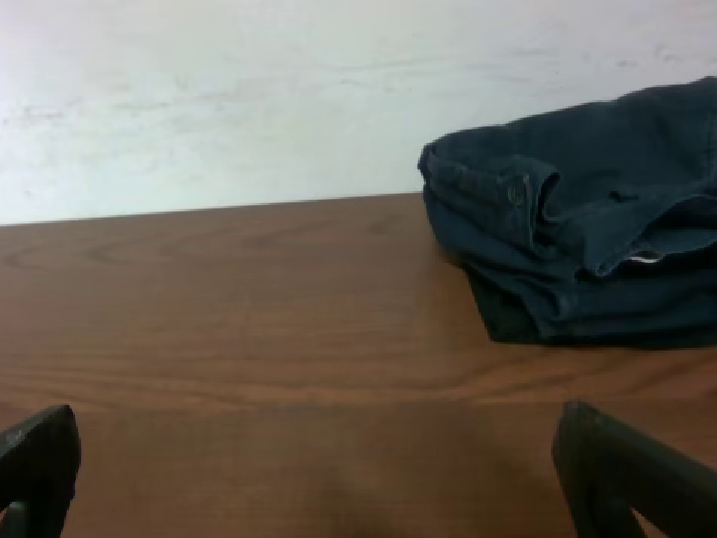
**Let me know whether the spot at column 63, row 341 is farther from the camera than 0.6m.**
no

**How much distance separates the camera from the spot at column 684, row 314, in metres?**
The camera is 0.327m from the spot at column 684, row 314.

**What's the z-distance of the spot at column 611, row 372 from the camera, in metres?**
Around 0.338m.

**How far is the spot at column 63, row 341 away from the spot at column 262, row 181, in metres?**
~0.303m

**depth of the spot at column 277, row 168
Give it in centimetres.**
About 60.0cm.

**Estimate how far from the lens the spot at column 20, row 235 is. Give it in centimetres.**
60.4cm or so.

